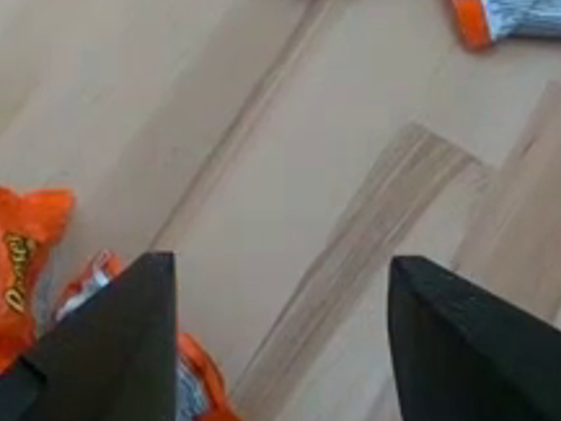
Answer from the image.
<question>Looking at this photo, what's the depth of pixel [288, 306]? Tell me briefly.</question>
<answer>Along the camera's viewing axis, pixel [288, 306] is 31.8 cm out.</answer>
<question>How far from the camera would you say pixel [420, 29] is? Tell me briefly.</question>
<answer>In this image, the depth of pixel [420, 29] is roughly 35.5 cm.</answer>
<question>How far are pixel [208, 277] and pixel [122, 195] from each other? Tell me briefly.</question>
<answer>Pixel [122, 195] lies at a distance from pixel [208, 277] of about 4.7 cm.</answer>
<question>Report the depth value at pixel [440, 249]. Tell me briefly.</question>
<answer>The estimated depth of pixel [440, 249] from the camera is 32.9 cm.</answer>
